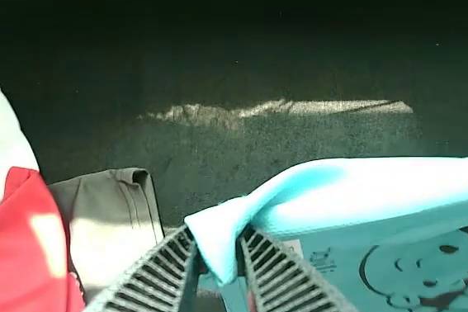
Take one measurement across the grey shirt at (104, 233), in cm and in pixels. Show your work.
Real size ≈ 7.3 cm
Opposite edges: (69, 243), (159, 219)
Size in the image = √((159 − 69)² + (243 − 219)²) = 93 px
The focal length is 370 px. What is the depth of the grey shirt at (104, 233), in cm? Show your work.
Distance from the camera = focal length × real size ÷ size in the image = 370 × 7.3 ÷ 93 = 29.0 cm
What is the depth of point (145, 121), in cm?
34.8
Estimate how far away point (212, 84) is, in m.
0.354
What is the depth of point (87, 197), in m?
0.315
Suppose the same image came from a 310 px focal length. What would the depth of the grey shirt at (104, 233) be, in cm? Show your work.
Distance from the camera = focal length × real size ÷ size in the image = 310 × 7.3 ÷ 93 = 24.3 cm
